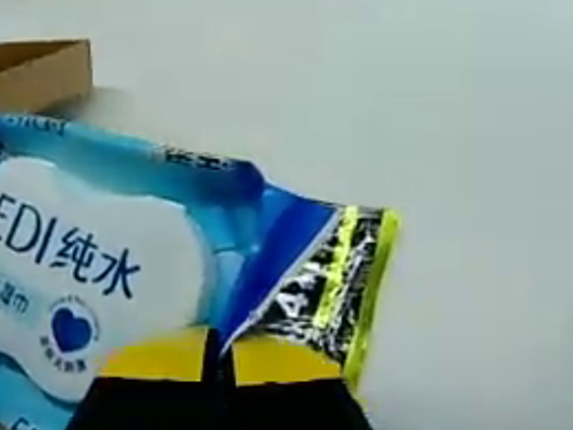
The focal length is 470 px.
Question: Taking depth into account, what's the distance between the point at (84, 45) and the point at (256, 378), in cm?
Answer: 32 cm

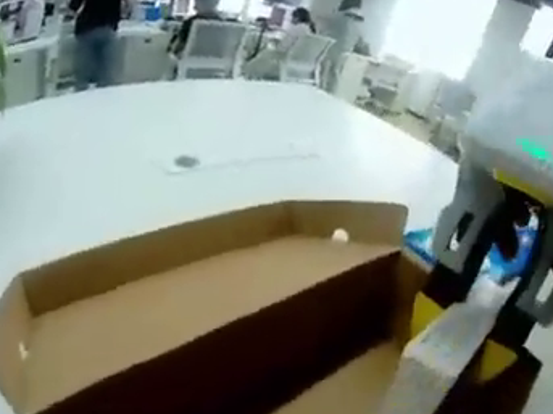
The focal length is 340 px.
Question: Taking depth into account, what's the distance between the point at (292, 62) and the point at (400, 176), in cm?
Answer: 273 cm

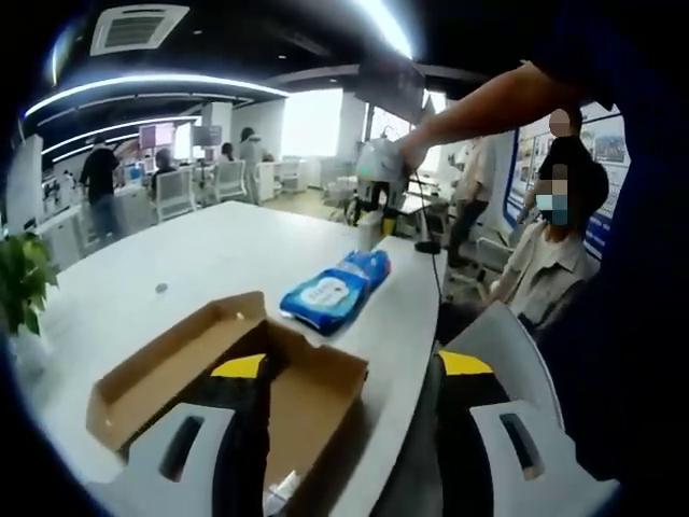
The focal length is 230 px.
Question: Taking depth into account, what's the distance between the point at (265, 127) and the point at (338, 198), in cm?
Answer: 414 cm

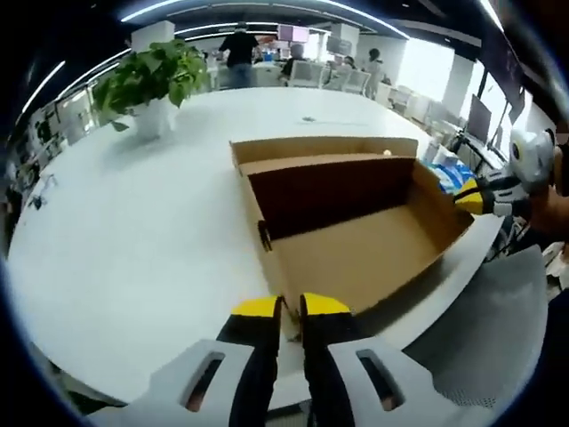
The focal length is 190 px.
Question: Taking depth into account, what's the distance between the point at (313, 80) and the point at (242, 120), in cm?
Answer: 231 cm

